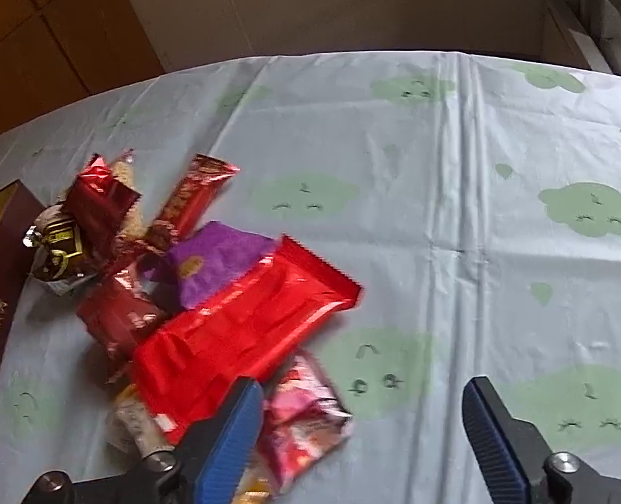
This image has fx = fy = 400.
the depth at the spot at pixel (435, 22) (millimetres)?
1045 mm
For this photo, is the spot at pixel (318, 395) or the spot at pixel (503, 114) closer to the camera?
The spot at pixel (318, 395)
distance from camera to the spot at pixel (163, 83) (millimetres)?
424 mm
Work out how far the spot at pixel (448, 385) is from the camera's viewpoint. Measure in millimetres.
164 mm
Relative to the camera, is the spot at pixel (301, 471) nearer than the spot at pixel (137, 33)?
Yes
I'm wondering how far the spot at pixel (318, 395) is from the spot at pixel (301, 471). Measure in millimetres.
39 mm
